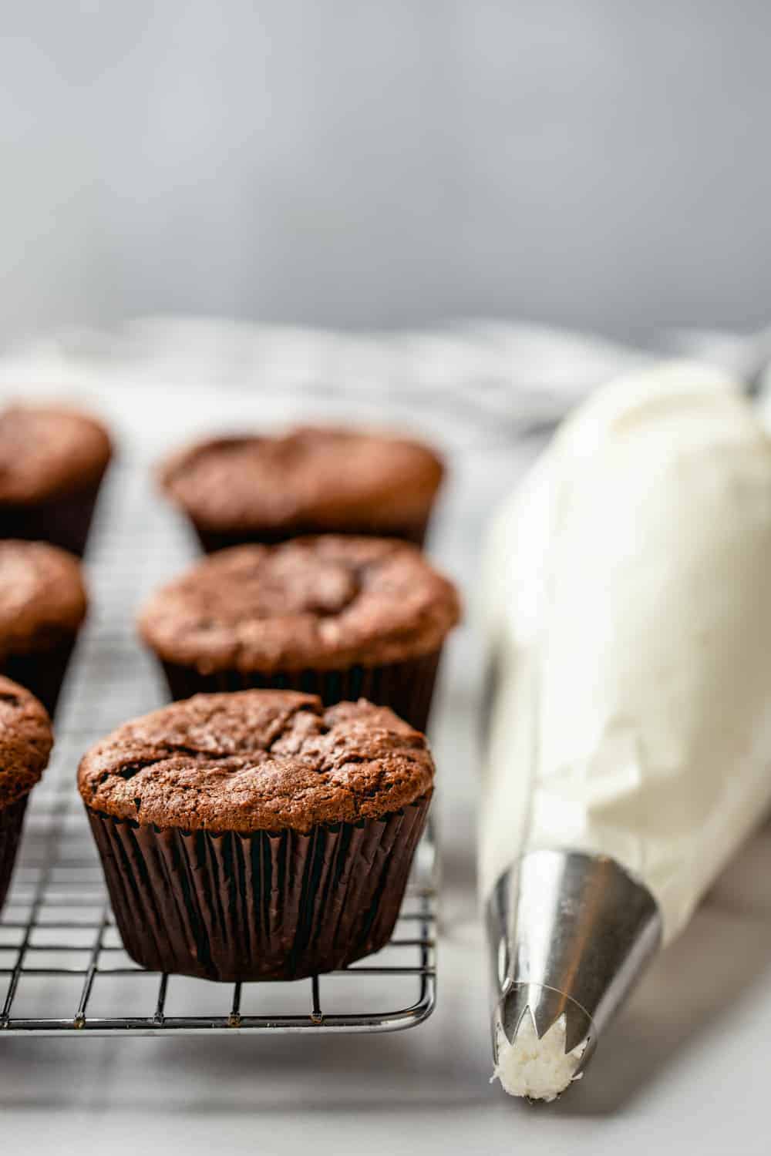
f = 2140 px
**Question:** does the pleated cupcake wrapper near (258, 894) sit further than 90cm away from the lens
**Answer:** No

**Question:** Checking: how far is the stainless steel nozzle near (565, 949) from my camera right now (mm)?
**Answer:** It's 404mm away.

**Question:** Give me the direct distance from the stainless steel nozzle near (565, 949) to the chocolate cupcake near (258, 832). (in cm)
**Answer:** roughly 6.2cm

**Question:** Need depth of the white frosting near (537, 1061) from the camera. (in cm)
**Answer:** Looks like 39.3cm.

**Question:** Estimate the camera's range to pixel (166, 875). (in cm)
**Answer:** Depth: 41.7cm.

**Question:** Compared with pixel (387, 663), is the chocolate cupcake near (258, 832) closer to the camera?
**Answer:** Yes

